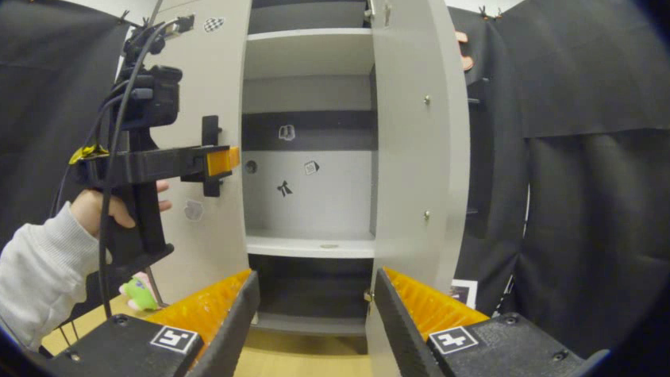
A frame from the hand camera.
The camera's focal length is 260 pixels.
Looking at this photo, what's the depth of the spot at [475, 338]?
61 millimeters
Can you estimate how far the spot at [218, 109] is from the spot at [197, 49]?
113 millimeters
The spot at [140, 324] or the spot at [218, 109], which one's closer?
the spot at [140, 324]
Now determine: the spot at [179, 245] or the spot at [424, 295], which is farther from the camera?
the spot at [179, 245]
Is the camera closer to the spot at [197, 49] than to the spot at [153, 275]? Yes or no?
yes
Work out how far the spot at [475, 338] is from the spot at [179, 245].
366 millimeters
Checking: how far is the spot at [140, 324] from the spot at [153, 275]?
370 millimeters
